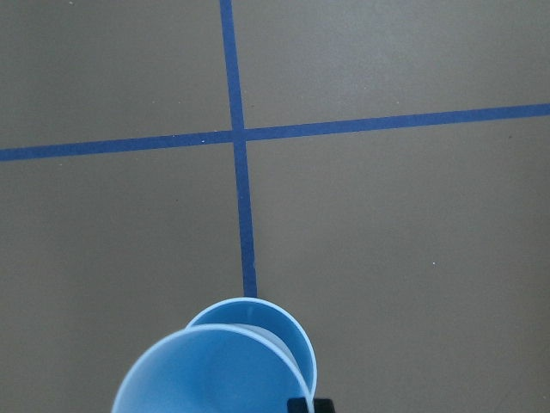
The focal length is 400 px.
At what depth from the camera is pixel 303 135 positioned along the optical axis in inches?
12.52

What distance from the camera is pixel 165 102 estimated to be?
322 mm

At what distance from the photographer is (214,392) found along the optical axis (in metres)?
0.223

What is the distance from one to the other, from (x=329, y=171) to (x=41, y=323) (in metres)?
0.246

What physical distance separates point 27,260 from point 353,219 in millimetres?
253

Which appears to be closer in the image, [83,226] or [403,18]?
[83,226]

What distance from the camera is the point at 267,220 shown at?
0.307 m

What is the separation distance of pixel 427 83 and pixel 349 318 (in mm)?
199

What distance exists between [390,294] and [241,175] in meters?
0.146

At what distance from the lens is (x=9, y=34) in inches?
13.06

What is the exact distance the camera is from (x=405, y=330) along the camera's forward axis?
0.966ft

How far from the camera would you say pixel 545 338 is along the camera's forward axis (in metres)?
0.293

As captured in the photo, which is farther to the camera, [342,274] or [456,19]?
[456,19]

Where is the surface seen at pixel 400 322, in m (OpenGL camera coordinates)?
(0.093, -0.087, -0.295)

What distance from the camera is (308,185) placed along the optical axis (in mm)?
311

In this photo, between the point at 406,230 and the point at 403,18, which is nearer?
the point at 406,230

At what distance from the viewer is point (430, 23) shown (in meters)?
0.334

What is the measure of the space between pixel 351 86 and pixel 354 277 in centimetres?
15.4

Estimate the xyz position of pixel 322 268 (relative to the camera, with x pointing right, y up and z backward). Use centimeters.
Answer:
(3.6, -4.8, -30.1)

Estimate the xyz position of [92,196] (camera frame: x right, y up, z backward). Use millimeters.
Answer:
(-143, 7, -310)

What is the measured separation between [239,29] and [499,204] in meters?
0.253
